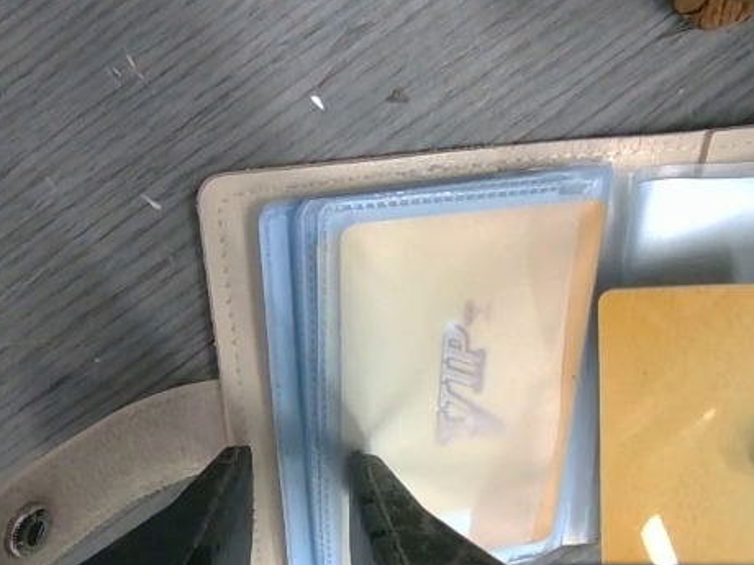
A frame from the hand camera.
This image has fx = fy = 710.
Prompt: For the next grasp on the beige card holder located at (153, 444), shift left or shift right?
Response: left

